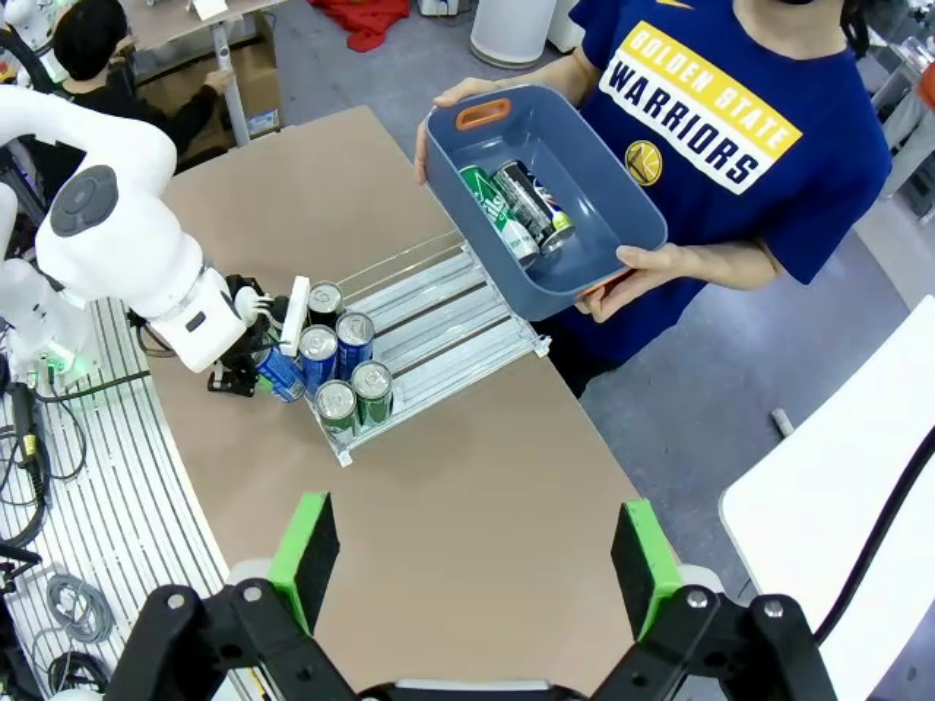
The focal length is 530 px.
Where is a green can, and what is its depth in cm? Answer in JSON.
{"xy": [371, 380], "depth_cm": 65.8}
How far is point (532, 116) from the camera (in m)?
0.652
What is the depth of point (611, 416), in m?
1.826
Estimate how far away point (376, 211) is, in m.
0.934
